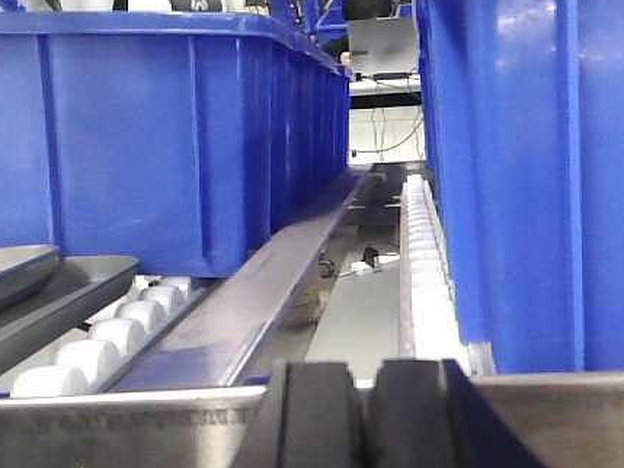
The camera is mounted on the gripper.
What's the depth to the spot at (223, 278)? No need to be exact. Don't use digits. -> forty-eight centimetres
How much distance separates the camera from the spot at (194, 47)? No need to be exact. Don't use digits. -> forty-seven centimetres
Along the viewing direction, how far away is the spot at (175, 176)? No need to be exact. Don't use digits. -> forty-eight centimetres
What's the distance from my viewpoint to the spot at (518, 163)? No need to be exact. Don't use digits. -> twenty-two centimetres
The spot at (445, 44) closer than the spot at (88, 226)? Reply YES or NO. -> YES
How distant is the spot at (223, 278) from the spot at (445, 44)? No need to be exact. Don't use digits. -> twenty-seven centimetres
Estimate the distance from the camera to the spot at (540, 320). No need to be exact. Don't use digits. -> twenty-three centimetres
